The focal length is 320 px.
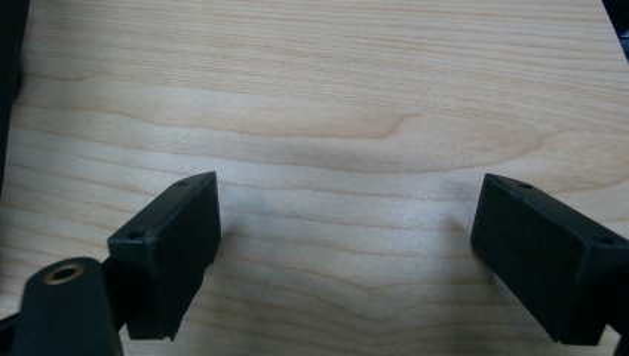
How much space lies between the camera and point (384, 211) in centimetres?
10.7

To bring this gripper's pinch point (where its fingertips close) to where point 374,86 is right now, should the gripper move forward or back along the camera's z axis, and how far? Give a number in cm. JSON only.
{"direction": "forward", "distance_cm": 1.9}

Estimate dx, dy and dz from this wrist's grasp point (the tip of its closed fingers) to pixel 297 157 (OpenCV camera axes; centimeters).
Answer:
(-1.5, -1.4, 0.4)

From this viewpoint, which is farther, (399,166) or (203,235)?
(399,166)

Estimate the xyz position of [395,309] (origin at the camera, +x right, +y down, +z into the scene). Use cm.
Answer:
(2.3, 3.8, 9.3)

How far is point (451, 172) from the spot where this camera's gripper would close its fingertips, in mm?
41

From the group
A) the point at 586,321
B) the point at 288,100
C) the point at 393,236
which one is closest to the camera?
the point at 586,321

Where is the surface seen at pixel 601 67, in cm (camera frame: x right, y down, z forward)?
(12.2, -4.7, 13.6)

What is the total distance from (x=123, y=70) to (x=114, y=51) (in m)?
0.014

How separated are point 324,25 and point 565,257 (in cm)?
12.9

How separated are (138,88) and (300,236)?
0.302 ft

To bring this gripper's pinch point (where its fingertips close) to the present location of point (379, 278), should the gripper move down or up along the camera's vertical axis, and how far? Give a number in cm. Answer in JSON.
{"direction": "down", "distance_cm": 2.4}

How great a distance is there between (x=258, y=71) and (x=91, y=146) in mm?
70

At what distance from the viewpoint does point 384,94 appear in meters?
0.130

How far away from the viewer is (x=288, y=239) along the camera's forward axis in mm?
102

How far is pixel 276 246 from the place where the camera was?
0.332ft

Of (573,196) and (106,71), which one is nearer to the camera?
(573,196)

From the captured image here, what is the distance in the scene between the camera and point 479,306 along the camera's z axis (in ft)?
0.306

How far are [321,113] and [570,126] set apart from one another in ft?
0.312

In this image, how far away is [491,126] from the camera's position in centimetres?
12.2

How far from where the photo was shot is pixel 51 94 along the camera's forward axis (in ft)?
0.427

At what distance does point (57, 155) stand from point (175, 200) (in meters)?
0.079

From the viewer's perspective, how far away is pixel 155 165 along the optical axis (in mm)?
115

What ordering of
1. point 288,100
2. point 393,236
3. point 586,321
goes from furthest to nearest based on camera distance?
point 288,100
point 393,236
point 586,321

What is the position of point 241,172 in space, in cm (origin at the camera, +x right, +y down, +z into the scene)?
(-2.6, -0.2, 11.3)

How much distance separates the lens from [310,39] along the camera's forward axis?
0.144m

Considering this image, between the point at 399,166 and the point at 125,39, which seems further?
the point at 125,39
